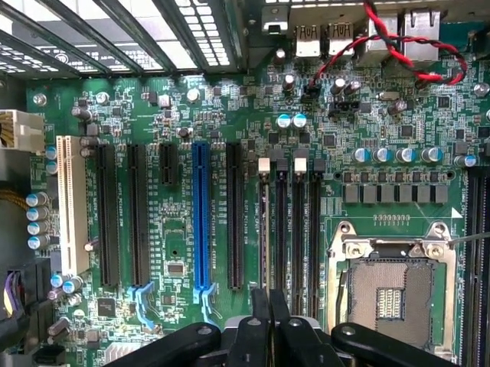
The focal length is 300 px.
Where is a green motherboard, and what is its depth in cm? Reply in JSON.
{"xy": [274, 213], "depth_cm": 18.6}
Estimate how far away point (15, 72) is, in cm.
17.7
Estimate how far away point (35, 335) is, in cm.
18.4
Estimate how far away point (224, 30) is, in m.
0.13
